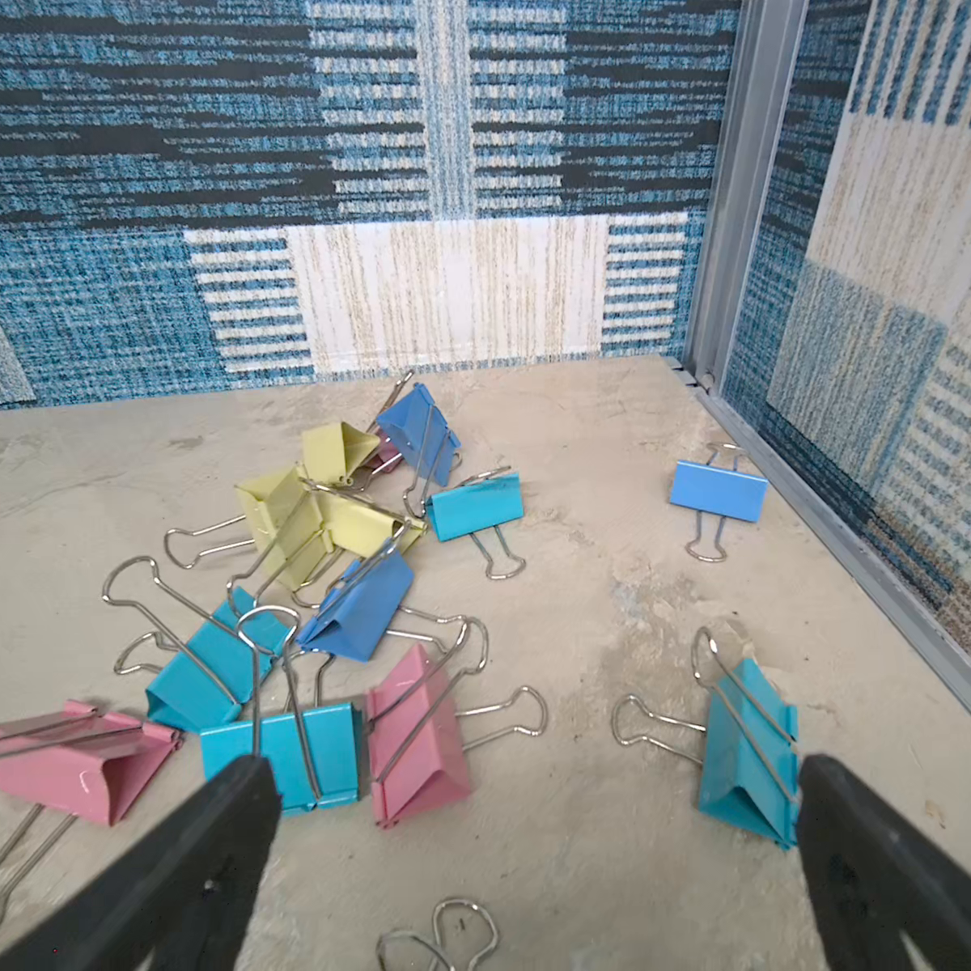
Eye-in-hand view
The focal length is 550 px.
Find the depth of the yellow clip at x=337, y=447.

approximately 12.2 inches

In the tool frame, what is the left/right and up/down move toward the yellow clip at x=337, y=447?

left: 4.5 inches, down: 1.4 inches

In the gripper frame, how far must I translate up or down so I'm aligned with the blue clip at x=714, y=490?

down: 2.3 inches

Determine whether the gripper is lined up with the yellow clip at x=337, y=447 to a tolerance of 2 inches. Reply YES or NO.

NO

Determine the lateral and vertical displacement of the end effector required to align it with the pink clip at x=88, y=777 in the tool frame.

left: 6.0 inches, down: 3.1 inches

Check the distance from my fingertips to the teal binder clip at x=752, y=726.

approximately 5.5 inches

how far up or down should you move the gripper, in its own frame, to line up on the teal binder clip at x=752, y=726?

down: 3.1 inches

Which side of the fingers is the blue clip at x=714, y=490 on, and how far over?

right: 4.0 inches

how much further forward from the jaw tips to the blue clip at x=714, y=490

approximately 8.6 inches

